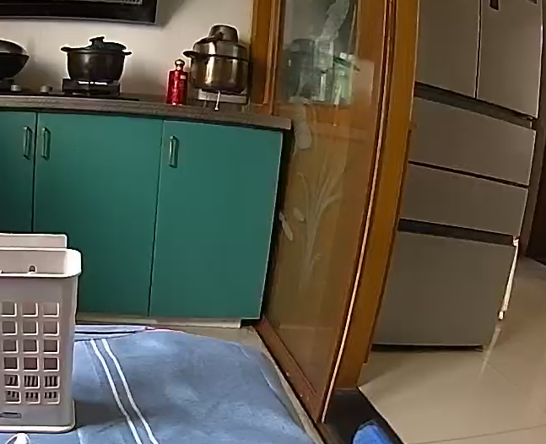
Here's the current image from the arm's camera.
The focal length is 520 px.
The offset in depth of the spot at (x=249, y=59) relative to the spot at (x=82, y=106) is 2.1 ft.
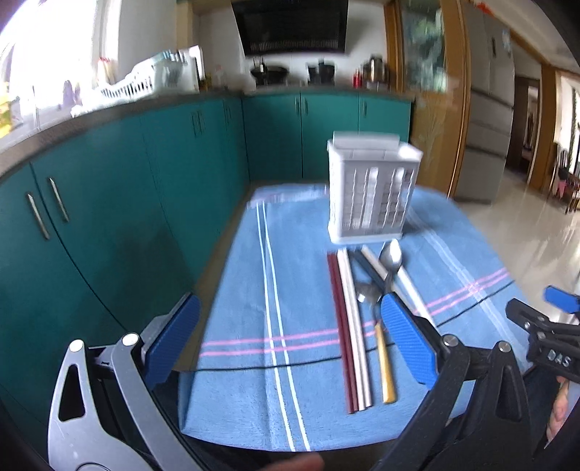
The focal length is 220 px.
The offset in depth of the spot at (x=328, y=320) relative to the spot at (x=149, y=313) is -0.9 ft.
